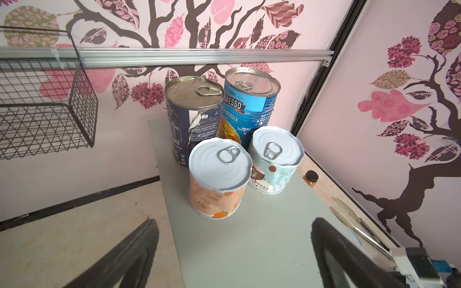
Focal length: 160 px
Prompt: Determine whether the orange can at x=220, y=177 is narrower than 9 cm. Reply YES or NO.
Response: YES

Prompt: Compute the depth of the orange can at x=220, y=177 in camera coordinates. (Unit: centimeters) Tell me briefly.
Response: The orange can at x=220, y=177 sits 17.4 cm from the camera.

